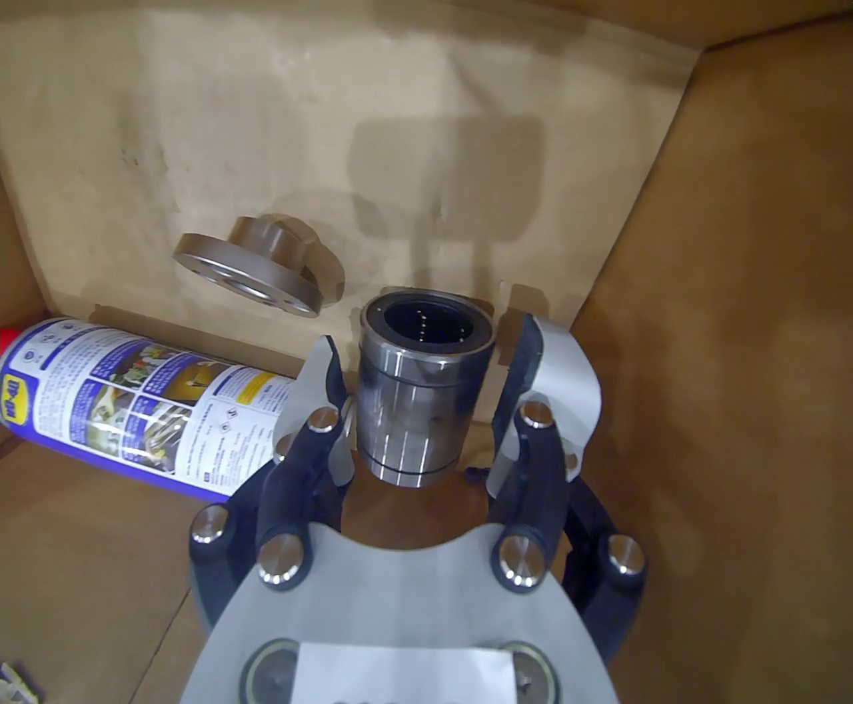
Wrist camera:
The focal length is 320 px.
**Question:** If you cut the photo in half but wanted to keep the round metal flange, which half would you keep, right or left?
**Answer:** left

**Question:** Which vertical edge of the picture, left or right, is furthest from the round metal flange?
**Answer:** right

